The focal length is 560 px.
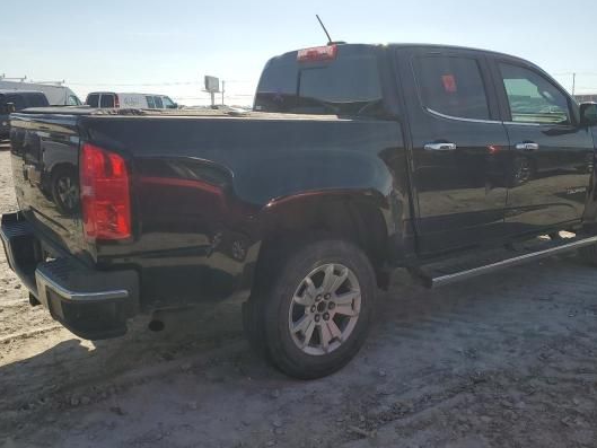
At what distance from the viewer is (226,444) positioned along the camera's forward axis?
265 cm

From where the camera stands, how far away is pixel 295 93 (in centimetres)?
431

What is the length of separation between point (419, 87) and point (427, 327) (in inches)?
65.7

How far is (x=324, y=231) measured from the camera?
323cm

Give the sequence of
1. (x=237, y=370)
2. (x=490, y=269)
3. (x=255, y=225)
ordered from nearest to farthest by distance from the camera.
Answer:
(x=255, y=225)
(x=237, y=370)
(x=490, y=269)

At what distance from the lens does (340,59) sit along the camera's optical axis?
152 inches

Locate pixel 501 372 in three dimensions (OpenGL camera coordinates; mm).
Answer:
(1197, -878, -3267)

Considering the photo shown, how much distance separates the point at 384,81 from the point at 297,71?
3.29 ft

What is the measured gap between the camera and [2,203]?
8.29 meters

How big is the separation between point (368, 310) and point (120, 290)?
1480mm

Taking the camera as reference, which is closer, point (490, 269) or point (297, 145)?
point (297, 145)

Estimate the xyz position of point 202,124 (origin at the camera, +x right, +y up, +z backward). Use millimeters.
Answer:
(-450, 468, -2648)

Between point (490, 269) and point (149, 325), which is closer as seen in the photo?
point (149, 325)

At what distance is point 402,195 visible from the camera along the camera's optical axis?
11.2 feet

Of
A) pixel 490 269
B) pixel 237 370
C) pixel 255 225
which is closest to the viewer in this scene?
pixel 255 225

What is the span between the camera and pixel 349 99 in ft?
12.3

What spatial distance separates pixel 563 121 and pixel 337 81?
2.14 meters

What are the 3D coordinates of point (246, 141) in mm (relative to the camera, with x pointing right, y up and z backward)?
(-253, 404, -2749)

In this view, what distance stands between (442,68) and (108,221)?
2520 mm

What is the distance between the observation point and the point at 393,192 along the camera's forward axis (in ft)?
11.0

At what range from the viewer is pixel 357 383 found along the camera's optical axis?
3196mm

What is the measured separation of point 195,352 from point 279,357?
764 millimetres
